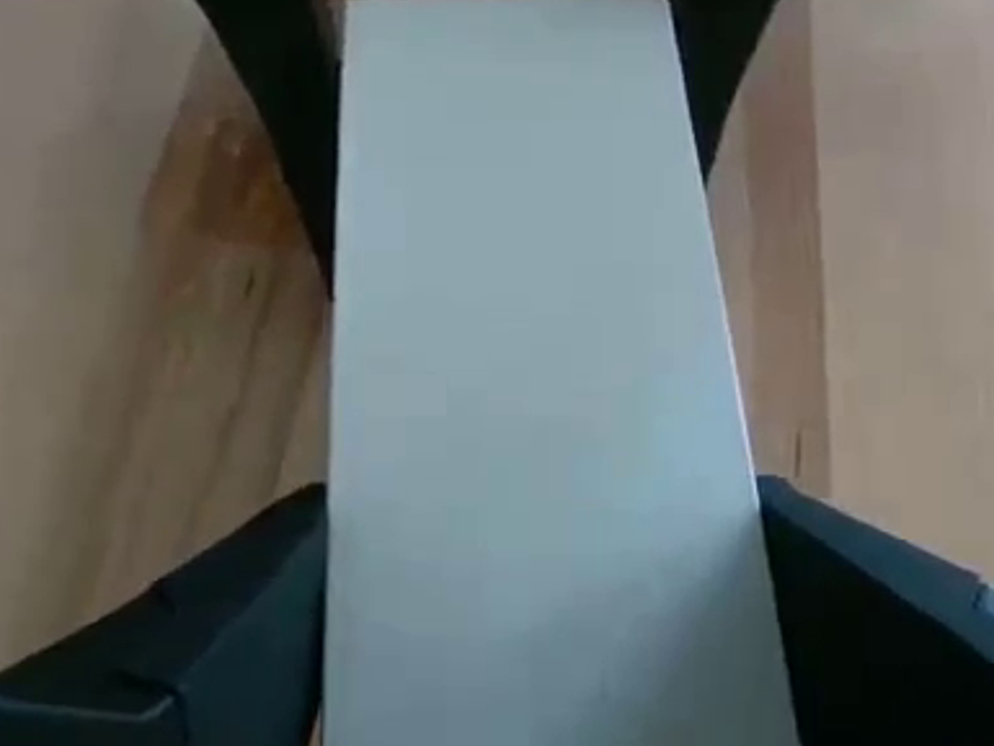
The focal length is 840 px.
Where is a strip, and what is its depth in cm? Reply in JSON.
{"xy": [527, 362], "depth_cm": 10.3}
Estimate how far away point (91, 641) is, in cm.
6.4
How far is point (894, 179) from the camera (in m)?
0.166
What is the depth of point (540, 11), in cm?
12.9
